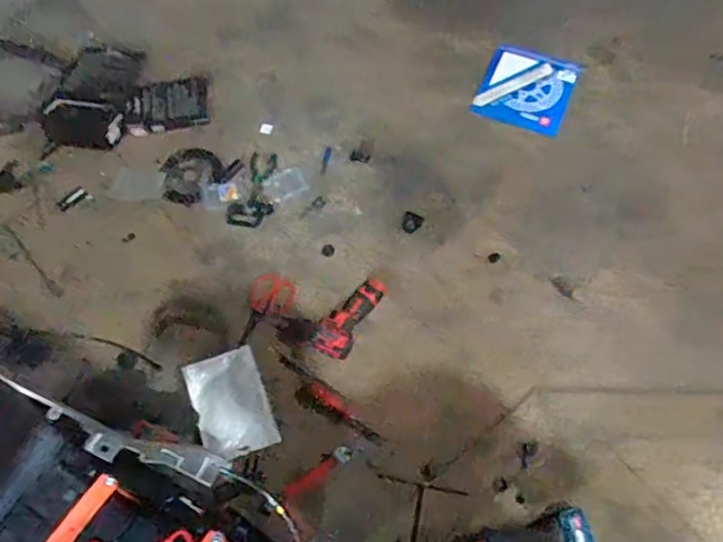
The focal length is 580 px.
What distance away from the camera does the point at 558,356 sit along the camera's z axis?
1.308 meters

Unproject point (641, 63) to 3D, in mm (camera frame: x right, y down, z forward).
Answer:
(631, -470, 1311)

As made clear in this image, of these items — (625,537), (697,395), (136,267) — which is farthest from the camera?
(136,267)

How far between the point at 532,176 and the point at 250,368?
785 mm

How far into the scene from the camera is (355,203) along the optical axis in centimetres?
140.3

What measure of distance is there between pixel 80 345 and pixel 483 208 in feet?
3.167

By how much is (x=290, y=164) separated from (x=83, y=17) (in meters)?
0.728

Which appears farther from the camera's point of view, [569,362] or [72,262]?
[72,262]

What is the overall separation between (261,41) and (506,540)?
4.364ft

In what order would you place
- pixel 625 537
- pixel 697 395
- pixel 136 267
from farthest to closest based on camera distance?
pixel 136 267, pixel 697 395, pixel 625 537

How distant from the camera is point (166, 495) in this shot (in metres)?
0.902

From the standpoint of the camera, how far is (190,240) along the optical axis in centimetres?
140.7

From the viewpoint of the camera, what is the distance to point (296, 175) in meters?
1.455

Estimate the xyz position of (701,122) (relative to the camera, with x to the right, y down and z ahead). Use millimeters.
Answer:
(811, -354, 1387)

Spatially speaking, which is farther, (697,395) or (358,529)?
(697,395)

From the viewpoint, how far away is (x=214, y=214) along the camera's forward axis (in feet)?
4.640

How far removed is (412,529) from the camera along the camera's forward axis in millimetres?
1117

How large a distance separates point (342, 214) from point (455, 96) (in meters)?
0.489

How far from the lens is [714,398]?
1229 mm

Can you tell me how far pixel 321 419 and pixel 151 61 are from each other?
100.0 cm

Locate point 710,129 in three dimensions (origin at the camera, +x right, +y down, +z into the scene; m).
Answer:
(0.835, -0.340, 1.392)

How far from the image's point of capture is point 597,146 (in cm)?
144.8
